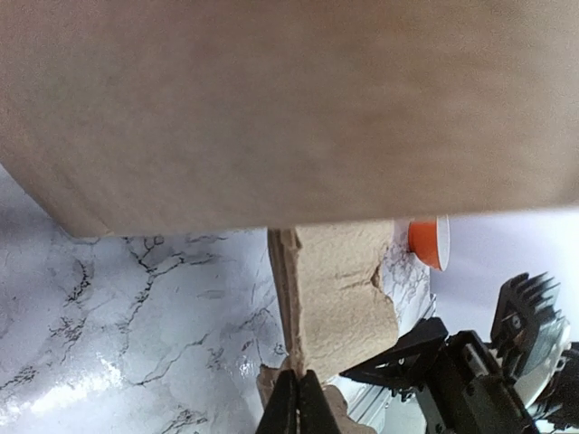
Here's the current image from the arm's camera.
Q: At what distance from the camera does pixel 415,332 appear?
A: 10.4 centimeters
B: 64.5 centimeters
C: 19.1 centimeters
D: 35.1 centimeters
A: C
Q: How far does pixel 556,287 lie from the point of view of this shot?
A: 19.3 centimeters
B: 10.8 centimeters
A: B
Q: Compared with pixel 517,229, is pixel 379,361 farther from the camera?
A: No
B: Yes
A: A
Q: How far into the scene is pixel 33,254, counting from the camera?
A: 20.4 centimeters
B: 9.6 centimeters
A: B
